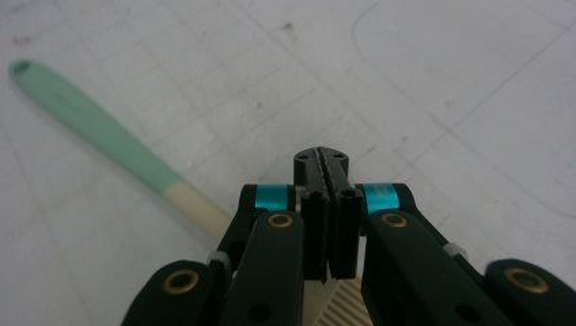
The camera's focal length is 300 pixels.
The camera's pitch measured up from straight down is 25°.
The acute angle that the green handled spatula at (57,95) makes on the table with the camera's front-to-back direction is 54°.
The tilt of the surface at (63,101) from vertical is 90°.
